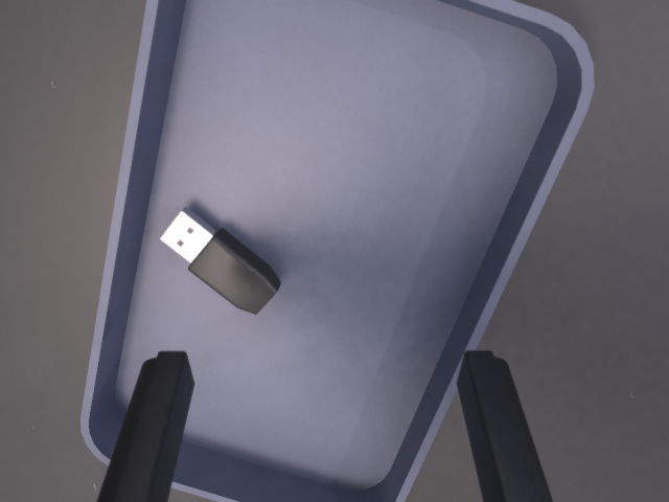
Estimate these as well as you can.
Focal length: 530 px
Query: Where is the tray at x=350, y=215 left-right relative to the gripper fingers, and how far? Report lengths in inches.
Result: Right by 0.3 in
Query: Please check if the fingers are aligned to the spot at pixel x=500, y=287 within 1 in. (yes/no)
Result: No
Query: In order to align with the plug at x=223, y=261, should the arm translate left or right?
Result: Left
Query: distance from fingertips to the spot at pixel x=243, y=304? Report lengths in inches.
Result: 1.8 in
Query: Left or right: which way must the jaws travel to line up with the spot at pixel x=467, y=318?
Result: Right
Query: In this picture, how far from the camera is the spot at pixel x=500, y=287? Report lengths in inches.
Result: 5.7 in
